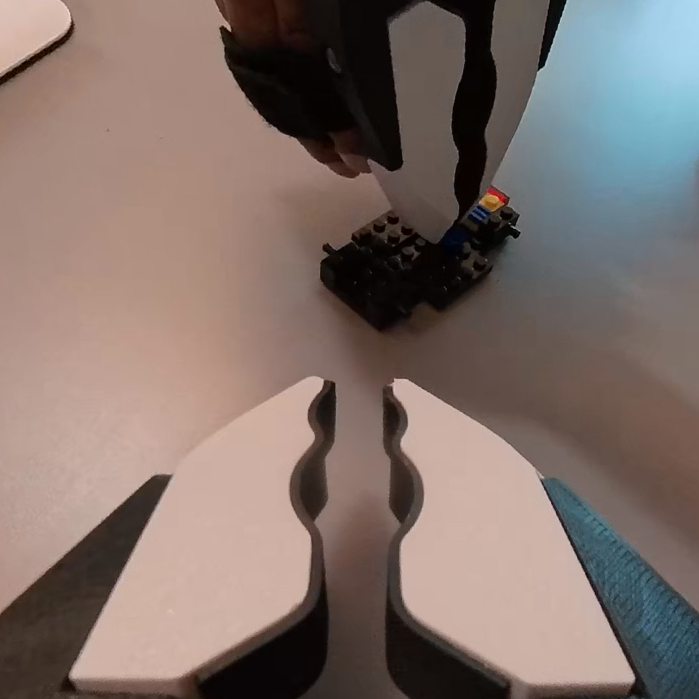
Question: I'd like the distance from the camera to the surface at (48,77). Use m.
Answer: 0.28 m.

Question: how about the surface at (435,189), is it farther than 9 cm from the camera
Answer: Yes.

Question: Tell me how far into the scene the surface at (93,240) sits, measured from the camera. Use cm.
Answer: 22 cm.

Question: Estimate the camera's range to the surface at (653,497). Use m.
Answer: 0.17 m.

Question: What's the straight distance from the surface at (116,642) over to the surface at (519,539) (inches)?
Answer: 2 in.

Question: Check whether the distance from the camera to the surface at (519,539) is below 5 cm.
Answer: No.

